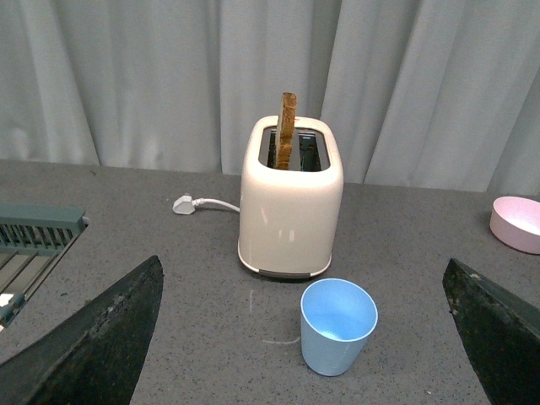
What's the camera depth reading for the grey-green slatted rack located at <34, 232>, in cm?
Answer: 58.7 cm
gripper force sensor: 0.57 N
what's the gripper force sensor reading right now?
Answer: the gripper force sensor reads 0.57 N.
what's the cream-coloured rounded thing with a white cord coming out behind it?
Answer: it's a toaster.
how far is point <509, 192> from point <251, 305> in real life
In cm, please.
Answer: 63.5 cm
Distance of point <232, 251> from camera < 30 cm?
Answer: no
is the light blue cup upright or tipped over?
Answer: upright
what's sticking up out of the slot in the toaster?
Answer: a slice of bread
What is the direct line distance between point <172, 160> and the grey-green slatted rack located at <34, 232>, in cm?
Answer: 29.0 cm
